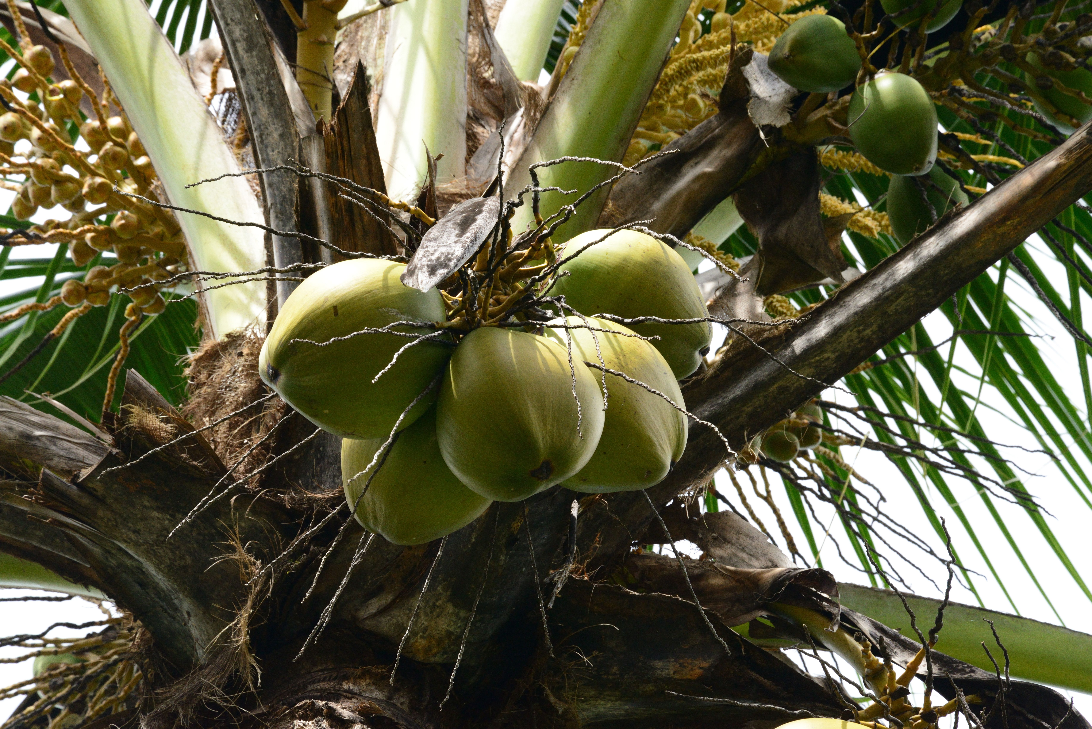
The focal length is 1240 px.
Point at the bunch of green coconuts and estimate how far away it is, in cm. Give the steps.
Location: (491, 381)
Edges: (292, 404), (701, 359)
Size in the image = √((701 - 292)² + (404 - 359)²) = 411 px
Physical size ≈ 53.6 cm
Depth = focal length × physical size / size in the image = 1240 × 53.6 / 411 = 161.7 cm
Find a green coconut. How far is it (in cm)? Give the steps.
Location: (358, 355)
Edges: (299, 410), (408, 287)
Size in the image = √((408 - 299)² + (410 - 287)²) = 164 px
Physical size ≈ 21.1 cm
Depth = focal length × physical size / size in the image = 1240 × 21.1 / 164 = 159.5 cm
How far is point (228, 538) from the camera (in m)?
2.137
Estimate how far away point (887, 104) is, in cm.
212.4
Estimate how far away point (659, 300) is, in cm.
174.9
